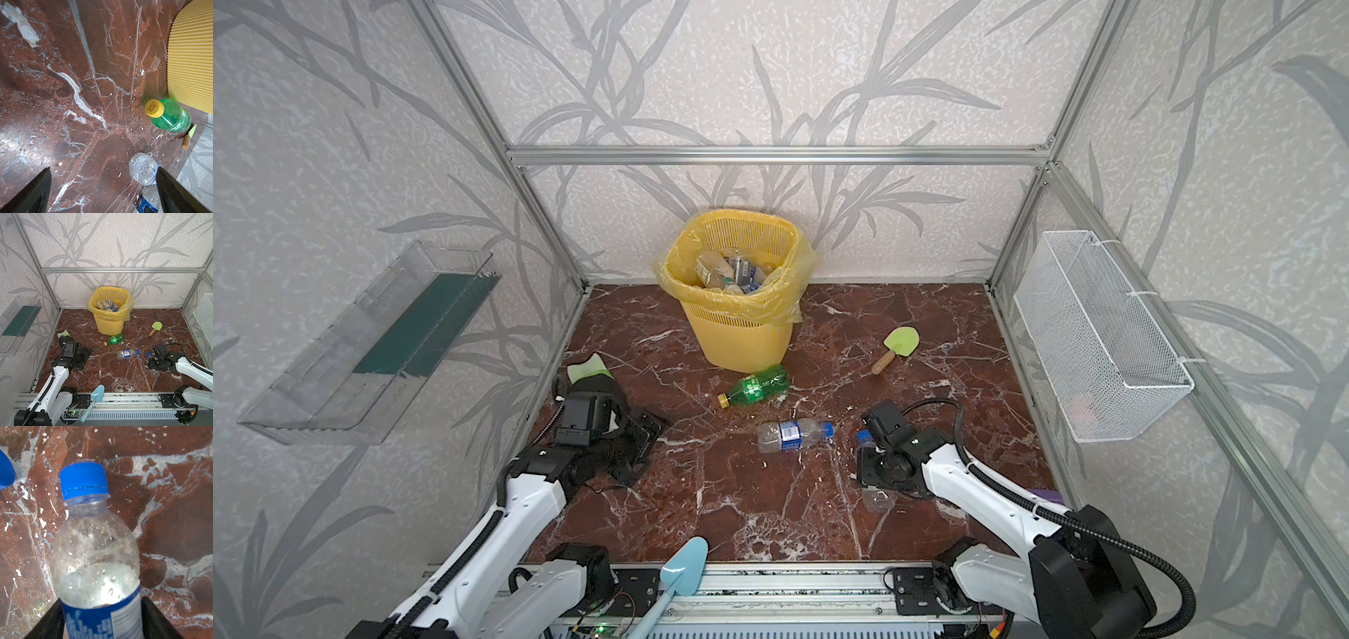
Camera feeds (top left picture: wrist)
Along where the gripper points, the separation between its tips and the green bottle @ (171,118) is 5.2 inches.
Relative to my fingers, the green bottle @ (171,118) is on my right.
